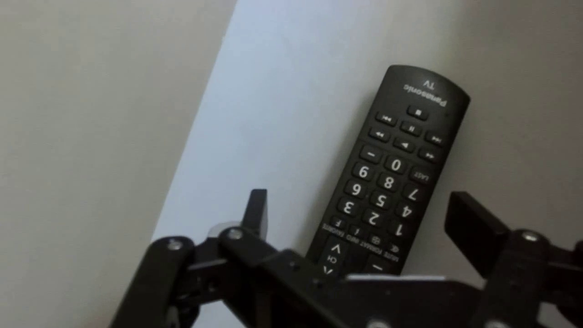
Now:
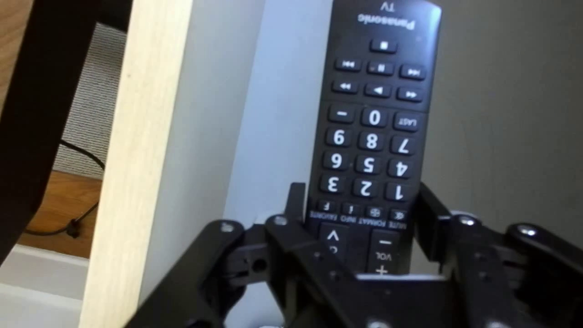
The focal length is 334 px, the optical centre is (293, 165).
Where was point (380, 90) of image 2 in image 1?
moved
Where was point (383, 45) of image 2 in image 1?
moved
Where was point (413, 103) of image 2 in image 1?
moved
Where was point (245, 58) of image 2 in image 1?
[189, 44]
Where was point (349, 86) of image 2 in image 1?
moved
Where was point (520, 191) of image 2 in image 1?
out of view
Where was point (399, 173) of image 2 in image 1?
moved
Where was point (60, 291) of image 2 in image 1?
out of view
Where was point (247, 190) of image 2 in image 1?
hidden
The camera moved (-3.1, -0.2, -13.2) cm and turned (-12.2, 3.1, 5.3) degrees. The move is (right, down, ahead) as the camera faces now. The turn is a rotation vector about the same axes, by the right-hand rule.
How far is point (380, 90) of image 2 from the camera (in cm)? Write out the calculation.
Match in image 1: it moved, so can't triangulate
Depth by eye ≈ 14.7 cm
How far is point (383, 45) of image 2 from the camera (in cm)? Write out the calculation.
Match in image 1: it moved, so can't triangulate
Depth by eye ≈ 14.6 cm
